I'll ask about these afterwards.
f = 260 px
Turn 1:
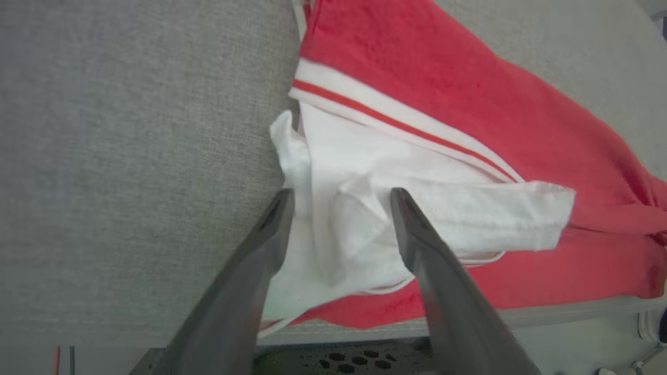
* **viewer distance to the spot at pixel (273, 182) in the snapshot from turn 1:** 11.9 centimetres.
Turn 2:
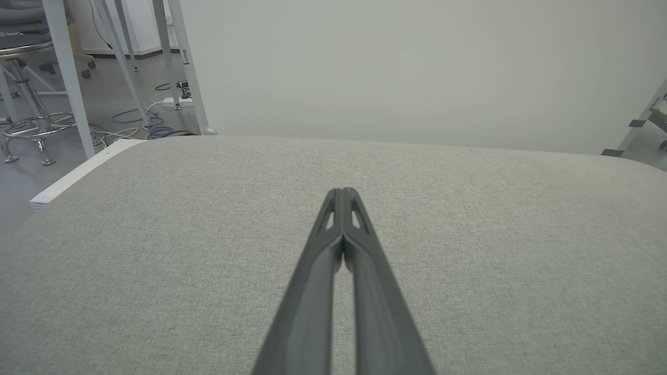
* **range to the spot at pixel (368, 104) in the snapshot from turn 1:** 12.9 centimetres.
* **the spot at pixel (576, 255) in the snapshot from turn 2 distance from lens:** 26.3 centimetres.
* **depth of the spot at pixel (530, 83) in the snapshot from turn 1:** 17.2 centimetres.
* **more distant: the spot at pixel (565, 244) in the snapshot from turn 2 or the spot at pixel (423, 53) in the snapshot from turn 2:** The spot at pixel (423, 53) in the snapshot from turn 2.
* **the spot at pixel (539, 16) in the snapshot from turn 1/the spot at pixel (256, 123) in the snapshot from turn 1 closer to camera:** The spot at pixel (256, 123) in the snapshot from turn 1.
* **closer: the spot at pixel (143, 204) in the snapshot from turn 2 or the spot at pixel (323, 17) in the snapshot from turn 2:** The spot at pixel (143, 204) in the snapshot from turn 2.
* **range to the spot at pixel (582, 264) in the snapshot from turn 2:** 25.3 centimetres.
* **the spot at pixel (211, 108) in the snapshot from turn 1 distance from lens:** 10.9 centimetres.
